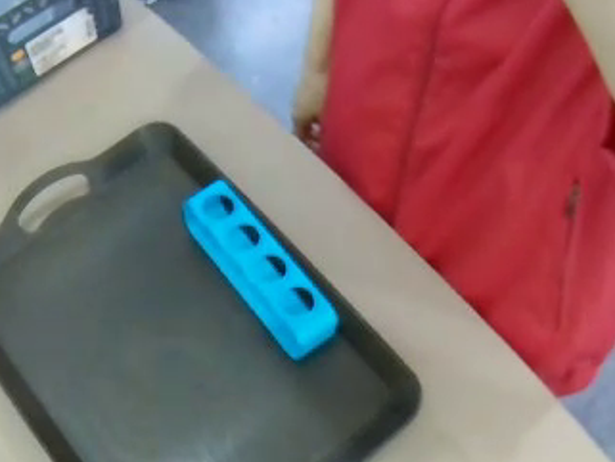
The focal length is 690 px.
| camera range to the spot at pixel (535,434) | 59.0 cm. |
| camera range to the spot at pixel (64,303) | 62.4 cm. |
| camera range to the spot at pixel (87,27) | 75.3 cm. |
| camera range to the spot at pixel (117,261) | 64.6 cm. |
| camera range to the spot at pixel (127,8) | 81.9 cm. |
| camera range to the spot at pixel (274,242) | 59.7 cm. |
